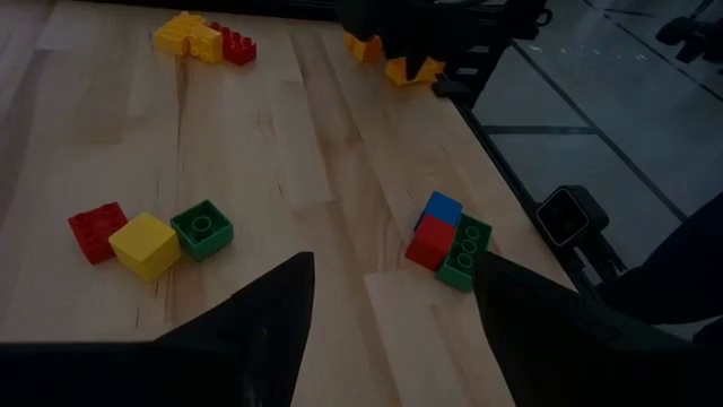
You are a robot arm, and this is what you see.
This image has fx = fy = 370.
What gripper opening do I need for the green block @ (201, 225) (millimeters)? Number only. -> 34
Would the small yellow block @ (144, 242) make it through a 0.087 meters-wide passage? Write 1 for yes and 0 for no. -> 1
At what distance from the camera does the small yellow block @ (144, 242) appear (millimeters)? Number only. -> 242
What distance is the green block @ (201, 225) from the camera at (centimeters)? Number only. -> 27.5
